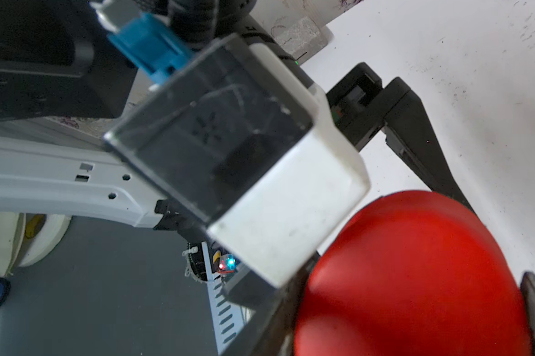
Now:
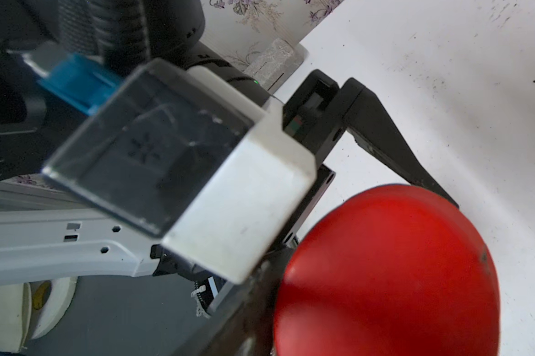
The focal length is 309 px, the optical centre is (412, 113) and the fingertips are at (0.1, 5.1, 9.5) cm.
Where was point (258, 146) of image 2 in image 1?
[321, 144]
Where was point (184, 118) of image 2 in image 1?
[252, 102]
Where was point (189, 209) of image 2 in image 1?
[241, 200]
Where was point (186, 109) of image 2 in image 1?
[256, 93]
